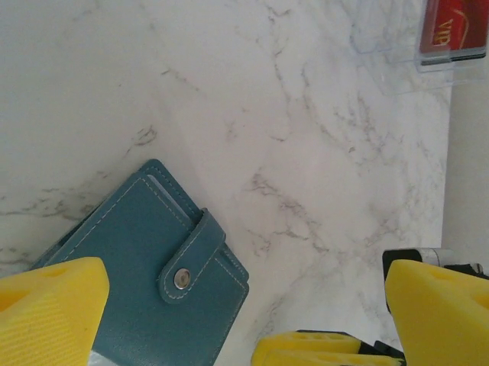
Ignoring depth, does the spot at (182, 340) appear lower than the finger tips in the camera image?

Yes.

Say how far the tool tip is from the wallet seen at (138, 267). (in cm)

6.3 cm.

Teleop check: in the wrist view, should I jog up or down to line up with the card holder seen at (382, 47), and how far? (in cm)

Up 3.8 cm.

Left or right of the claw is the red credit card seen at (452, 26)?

Right.

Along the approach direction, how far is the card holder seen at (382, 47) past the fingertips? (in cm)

32.4 cm.

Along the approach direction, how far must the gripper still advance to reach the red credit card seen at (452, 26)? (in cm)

26.9 cm.

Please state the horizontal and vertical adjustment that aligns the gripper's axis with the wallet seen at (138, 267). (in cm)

Left 4.9 cm; down 2.7 cm.

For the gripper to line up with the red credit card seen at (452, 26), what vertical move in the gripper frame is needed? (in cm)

Up 6.2 cm.

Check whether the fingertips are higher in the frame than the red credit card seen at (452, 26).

No.

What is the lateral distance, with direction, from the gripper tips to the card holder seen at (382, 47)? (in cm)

Right 16.0 cm.

